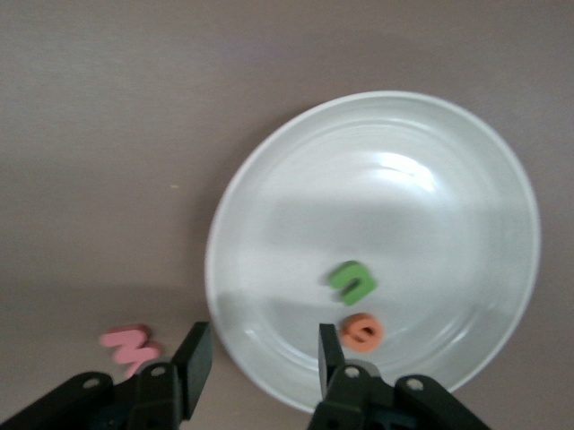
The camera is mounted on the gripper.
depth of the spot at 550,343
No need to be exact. approximately 25 centimetres
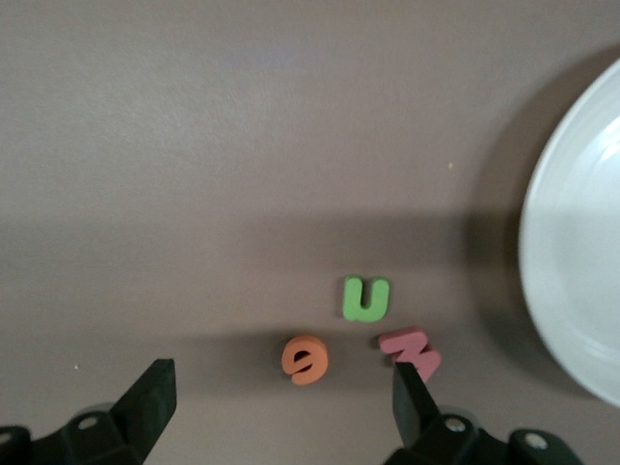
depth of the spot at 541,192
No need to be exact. approximately 17 centimetres
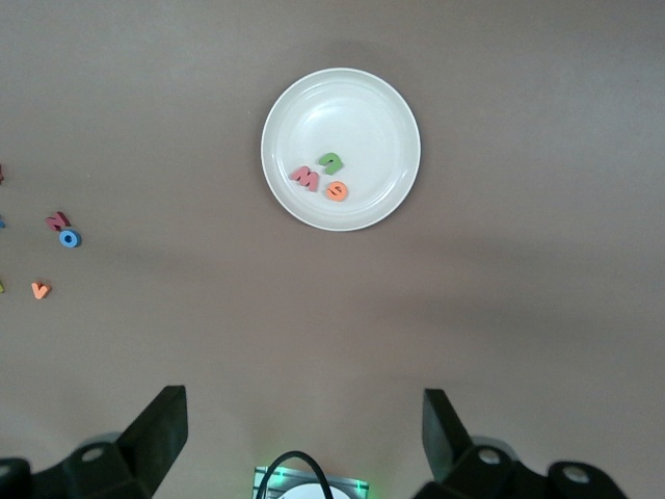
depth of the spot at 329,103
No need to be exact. approximately 50 centimetres
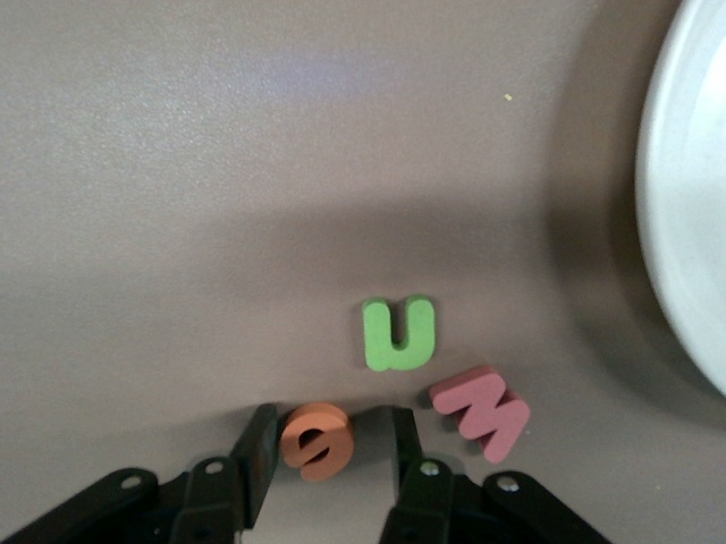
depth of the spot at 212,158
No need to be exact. approximately 14 centimetres
